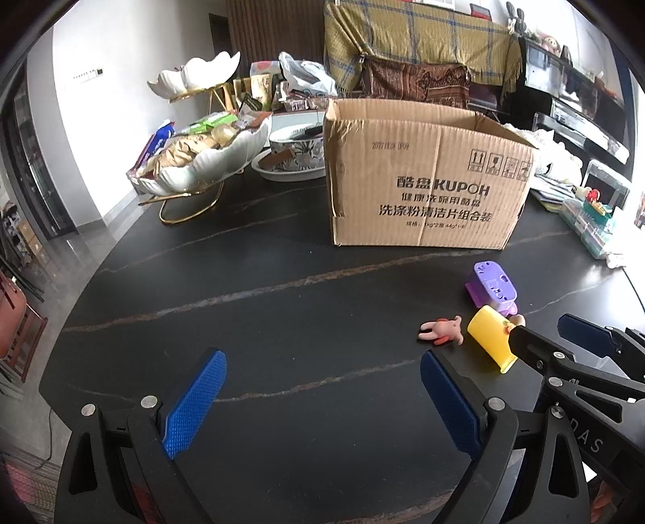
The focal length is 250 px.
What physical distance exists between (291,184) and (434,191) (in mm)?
280

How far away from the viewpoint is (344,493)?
131 millimetres

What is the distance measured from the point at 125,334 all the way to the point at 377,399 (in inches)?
11.73

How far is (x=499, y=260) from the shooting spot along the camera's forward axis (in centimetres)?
26.5

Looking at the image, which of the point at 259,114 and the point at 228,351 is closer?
the point at 228,351

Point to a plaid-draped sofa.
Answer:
[419, 44]

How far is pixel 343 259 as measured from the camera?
288 mm

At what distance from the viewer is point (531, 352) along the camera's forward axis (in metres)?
0.102

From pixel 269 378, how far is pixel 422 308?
158 mm

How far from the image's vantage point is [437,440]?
0.149 m

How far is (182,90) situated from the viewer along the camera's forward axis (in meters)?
0.306

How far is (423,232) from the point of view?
0.885 feet

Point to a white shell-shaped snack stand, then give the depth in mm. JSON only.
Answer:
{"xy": [201, 161], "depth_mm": 289}

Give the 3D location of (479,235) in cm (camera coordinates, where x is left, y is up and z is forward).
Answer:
(-19.3, 5.6, 26.0)

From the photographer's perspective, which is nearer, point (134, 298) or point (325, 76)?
point (134, 298)

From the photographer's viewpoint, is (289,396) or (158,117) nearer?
(289,396)

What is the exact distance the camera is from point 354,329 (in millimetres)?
226

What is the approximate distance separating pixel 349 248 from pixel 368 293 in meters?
0.072

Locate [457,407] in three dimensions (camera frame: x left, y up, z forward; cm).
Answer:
(-4.9, -4.7, 7.3)
